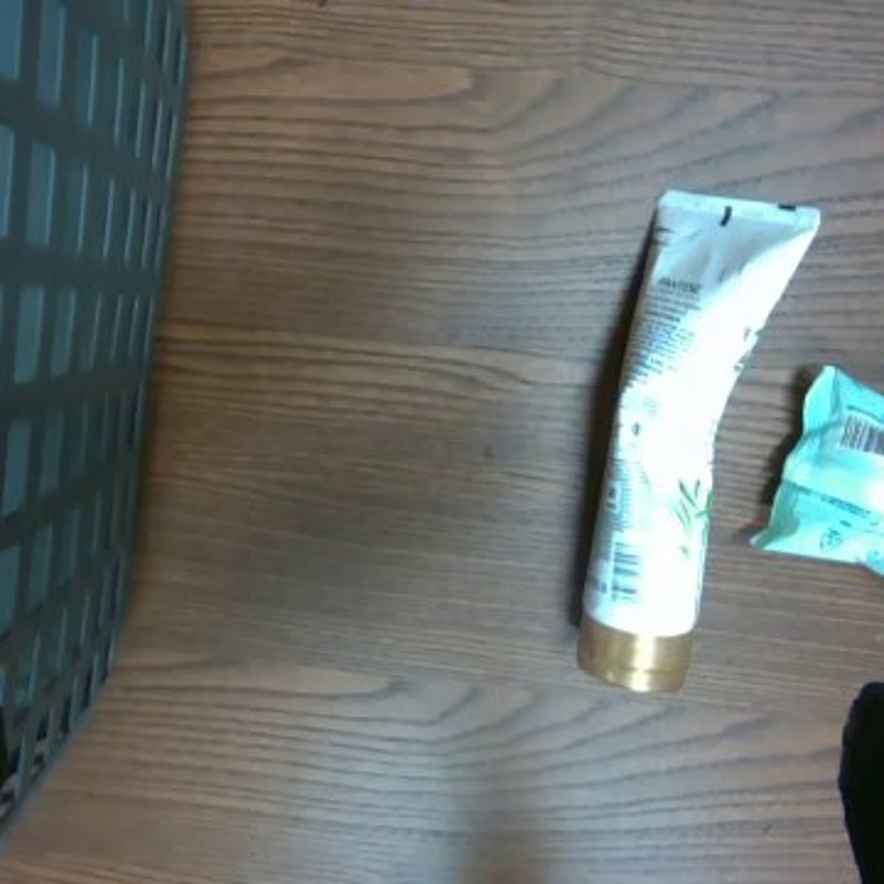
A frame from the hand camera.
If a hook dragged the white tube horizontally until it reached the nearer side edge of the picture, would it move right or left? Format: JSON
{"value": "right"}

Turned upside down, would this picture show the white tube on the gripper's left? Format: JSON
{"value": "yes"}

